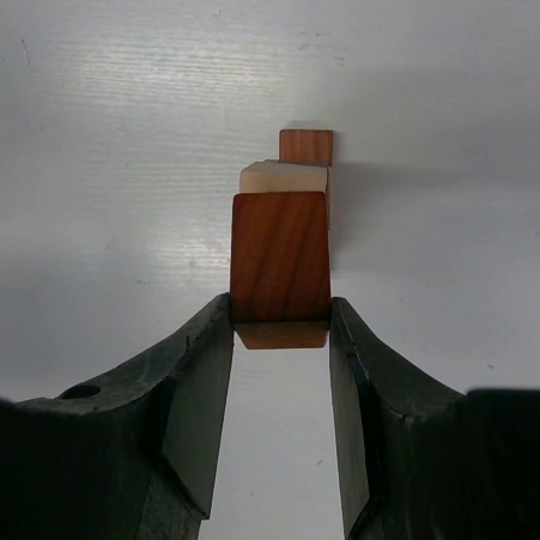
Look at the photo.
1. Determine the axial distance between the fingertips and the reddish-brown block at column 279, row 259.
7 millimeters or so.
